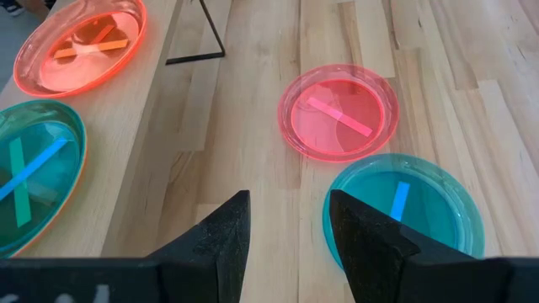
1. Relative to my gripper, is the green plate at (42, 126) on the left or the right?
left
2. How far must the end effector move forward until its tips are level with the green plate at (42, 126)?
approximately 6.3 inches
